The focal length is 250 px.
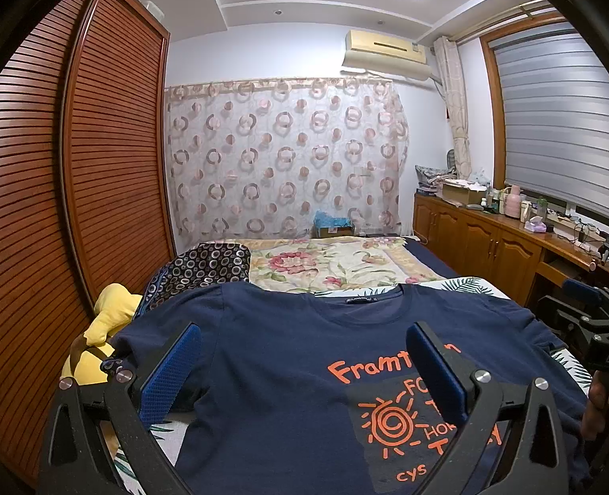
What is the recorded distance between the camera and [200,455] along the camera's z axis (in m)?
0.16

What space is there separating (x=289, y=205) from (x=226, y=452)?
2.11 meters

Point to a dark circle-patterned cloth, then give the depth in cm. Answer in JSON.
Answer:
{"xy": [205, 267], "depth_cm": 41.5}

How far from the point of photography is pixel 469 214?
152.0 centimetres

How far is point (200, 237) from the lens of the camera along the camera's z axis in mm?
2232

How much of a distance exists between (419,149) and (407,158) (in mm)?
179

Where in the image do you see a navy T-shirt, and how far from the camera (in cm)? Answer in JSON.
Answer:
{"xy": [277, 366], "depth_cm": 27.7}

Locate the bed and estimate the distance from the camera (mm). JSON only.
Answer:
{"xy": [436, 267], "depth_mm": 1178}

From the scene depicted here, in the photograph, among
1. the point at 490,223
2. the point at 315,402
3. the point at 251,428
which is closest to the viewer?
the point at 251,428

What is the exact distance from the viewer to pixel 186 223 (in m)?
2.18

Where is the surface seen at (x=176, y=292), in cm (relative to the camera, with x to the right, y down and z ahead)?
(-20.7, 7.1, 35.5)

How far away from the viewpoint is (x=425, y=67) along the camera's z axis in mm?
1694

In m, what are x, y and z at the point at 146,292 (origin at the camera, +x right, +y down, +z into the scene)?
(-0.285, 0.078, 0.373)

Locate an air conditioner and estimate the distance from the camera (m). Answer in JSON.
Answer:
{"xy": [384, 52], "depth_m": 1.628}

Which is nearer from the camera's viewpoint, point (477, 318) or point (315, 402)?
point (315, 402)

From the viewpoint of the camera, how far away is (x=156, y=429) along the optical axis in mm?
181

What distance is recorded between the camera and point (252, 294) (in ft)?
1.20

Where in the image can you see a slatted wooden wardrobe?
(70, 187)

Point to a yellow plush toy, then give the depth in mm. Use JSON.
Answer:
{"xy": [106, 326], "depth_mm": 419}

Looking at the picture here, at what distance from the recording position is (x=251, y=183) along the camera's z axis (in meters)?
2.11

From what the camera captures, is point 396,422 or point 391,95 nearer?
point 396,422

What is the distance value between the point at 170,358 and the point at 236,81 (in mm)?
2365

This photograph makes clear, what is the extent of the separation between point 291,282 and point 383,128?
1750 mm
